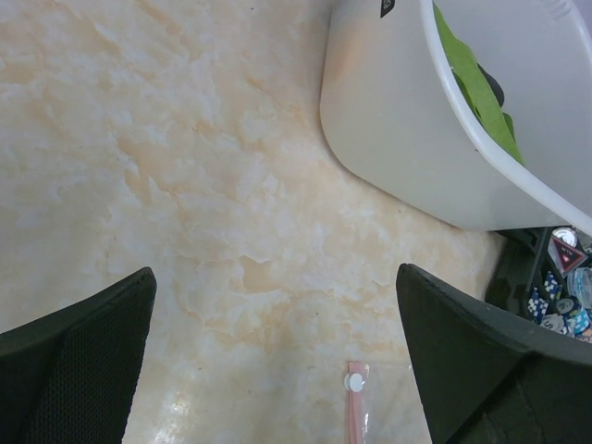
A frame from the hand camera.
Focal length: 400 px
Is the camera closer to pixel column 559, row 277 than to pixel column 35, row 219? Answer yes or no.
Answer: No
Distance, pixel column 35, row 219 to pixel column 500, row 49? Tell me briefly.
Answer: About 552 mm apart.
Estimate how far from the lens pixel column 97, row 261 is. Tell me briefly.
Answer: Close to 248 mm.
